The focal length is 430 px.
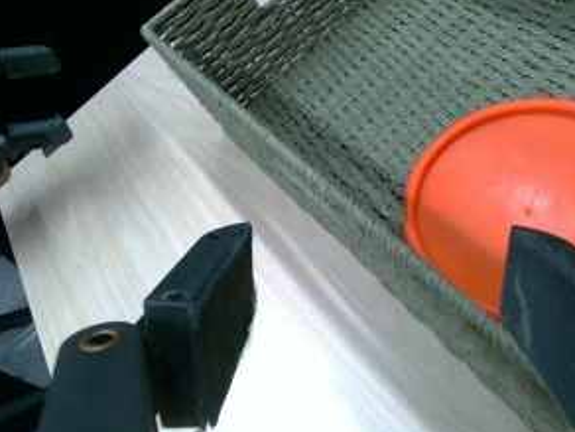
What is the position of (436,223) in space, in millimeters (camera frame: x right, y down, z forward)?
(93, 5, 259)

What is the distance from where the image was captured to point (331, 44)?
0.41 meters

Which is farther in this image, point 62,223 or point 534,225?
point 62,223

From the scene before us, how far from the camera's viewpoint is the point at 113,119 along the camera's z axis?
526 millimetres

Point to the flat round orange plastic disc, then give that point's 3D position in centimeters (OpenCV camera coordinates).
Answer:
[542, 194], at (15.1, -1.3, 23.7)

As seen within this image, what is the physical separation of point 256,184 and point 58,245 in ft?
0.75

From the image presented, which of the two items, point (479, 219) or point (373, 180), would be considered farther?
point (373, 180)

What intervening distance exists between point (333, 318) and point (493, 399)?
0.11 m

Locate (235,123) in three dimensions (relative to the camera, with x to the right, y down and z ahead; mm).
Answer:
(-32, -58, 275)

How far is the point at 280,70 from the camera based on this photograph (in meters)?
0.41

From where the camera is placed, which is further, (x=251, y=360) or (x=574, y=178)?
(x=251, y=360)

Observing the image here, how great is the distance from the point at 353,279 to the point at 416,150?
0.11m

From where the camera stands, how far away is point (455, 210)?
25.6cm

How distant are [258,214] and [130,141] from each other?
21.3 cm

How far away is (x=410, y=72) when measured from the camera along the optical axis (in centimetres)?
35.0

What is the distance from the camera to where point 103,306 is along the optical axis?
390 millimetres

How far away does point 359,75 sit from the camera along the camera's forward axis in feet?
1.22

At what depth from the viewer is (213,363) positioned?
7.6cm
